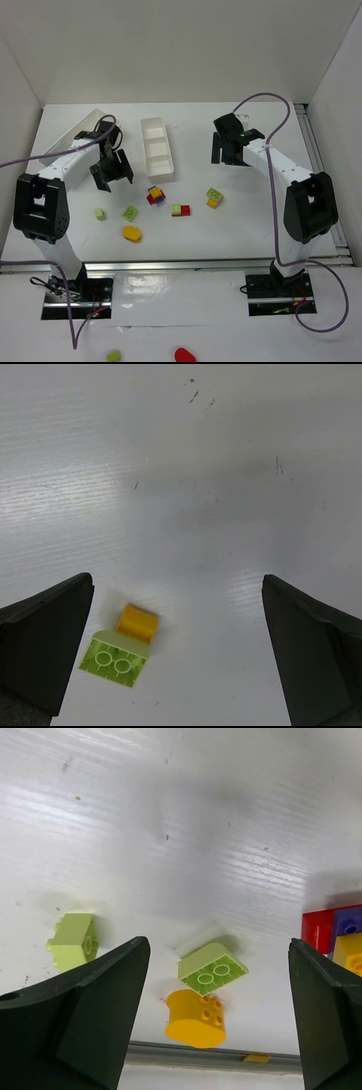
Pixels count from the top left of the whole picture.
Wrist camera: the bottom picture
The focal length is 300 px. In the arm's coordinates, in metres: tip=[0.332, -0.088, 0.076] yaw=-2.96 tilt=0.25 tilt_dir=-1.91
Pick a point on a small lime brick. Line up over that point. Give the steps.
Small lime brick: pixel (73, 941)
Where the gripper would land: (205, 877)
Offset right in the image: about -0.089 m
Offset up in the image: about -0.028 m
Image right, in the arm's axes = (cos(yaw), sin(yaw)) = (cos(-2.96), sin(-2.96)) = (-0.984, -0.181)
Image up, in the arm's axes = (-sin(yaw), cos(yaw)) = (0.181, -0.984)
Move = offset right * image right + offset up * image up = -0.089 * (-0.984, -0.181) + (-0.028) * (0.181, -0.984) = (0.083, 0.044) m
Target = tip + move = (0.332, -0.088) + (0.083, 0.044) = (0.415, -0.044) m
Length of the move = sqrt(0.083^2 + 0.044^2) = 0.094 m
Already lined up (within 0.02 m)? 0.094 >= 0.02, so no
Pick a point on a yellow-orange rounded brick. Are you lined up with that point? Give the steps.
Yellow-orange rounded brick: pixel (195, 1018)
Where the gripper would land: (205, 877)
Offset right in the image: about -0.015 m
Offset up in the image: about -0.128 m
Image right, in the arm's axes = (cos(yaw), sin(yaw)) = (cos(-2.96), sin(-2.96)) = (-0.984, -0.181)
Image up, in the arm's axes = (-sin(yaw), cos(yaw)) = (0.181, -0.984)
Move = offset right * image right + offset up * image up = -0.015 * (-0.984, -0.181) + (-0.128) * (0.181, -0.984) = (-0.008, 0.129) m
Target = tip + move = (0.332, -0.088) + (-0.008, 0.129) = (0.324, 0.041) m
Length of the move = sqrt((-0.008)^2 + 0.129^2) = 0.129 m
Lined up (within 0.02 m)? 0.129 >= 0.02, so no
